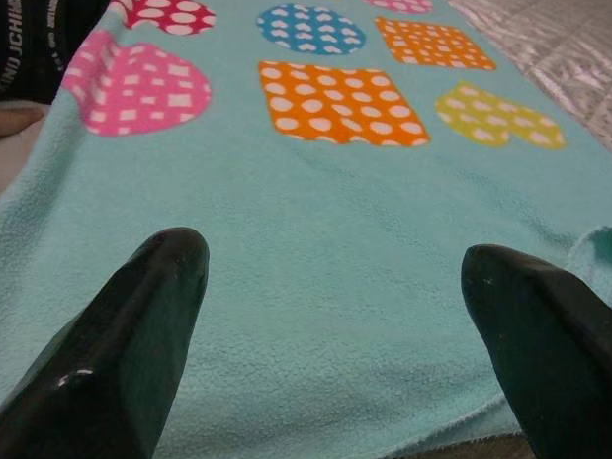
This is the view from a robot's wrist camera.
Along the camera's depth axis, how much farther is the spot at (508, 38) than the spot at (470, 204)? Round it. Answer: 30 cm.
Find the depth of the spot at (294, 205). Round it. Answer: 26 cm, roughly.
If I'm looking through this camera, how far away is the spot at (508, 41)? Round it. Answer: Estimated at 58 cm.
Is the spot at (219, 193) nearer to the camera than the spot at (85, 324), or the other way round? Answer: Closer: the spot at (85, 324)
